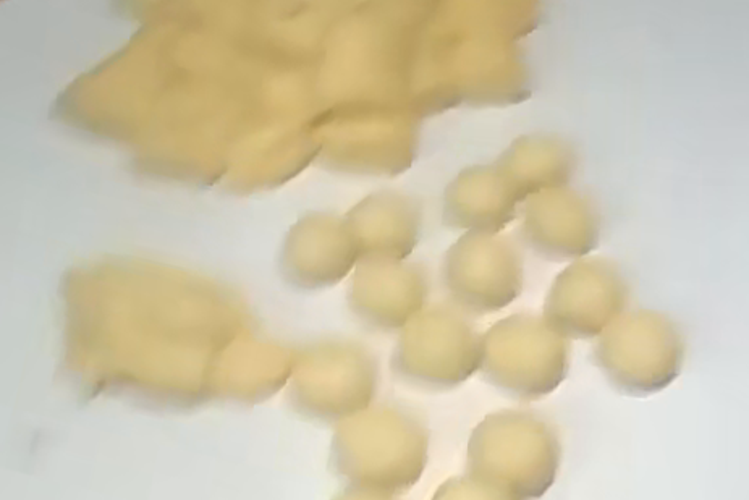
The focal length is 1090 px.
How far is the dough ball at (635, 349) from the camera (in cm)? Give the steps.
Edge pixels: (597, 349), (683, 349)
Actual span ≈ 5.1 cm
Span in the image = 683 − 597 = 86 px
Depth = focal length × actual span / span in the image = 1090 × 5.1 / 86 = 64.6 cm
